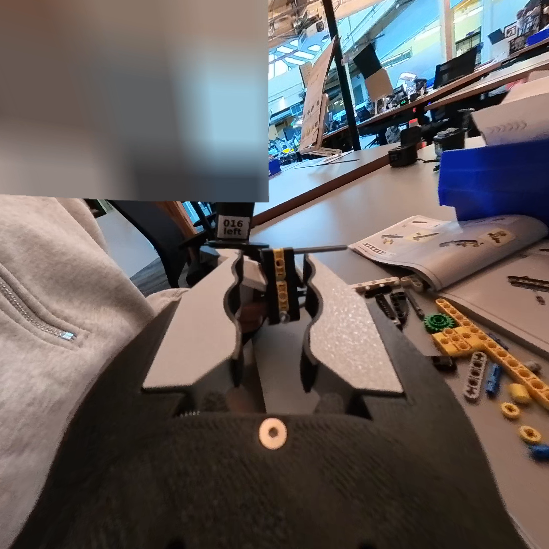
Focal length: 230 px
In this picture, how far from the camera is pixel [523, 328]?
Depth: 16.9 cm.
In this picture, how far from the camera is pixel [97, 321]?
Depth: 19.0 cm.
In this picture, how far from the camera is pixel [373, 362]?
Depth: 6.9 cm.
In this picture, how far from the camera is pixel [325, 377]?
Depth: 6.9 cm.
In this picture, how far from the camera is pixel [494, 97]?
Depth: 159.5 cm.
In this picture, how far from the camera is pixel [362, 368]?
Depth: 6.8 cm.
